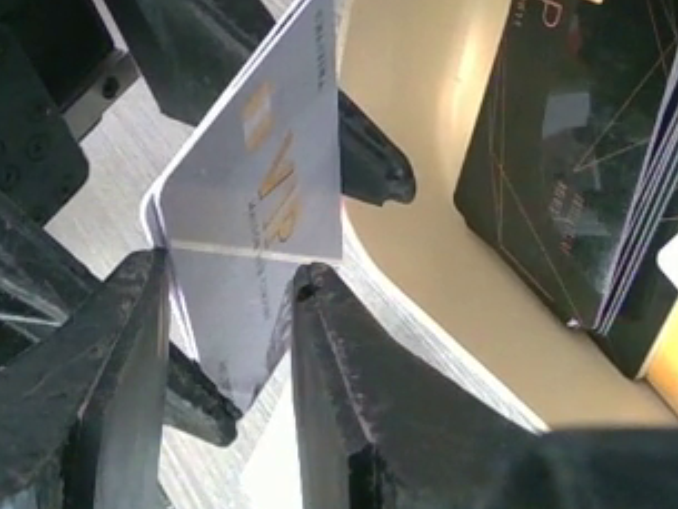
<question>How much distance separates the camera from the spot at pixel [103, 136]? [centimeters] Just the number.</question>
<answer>49.1</answer>
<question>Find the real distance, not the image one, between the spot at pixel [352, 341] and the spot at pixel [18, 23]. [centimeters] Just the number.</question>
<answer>13.7</answer>
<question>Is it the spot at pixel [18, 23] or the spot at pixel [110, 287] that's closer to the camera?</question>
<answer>spot at pixel [110, 287]</answer>
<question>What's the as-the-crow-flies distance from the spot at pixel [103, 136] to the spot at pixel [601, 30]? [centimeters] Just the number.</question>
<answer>33.4</answer>
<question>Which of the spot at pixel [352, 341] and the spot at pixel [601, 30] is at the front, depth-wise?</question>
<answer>spot at pixel [352, 341]</answer>
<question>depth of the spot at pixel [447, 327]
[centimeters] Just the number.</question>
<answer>23.0</answer>
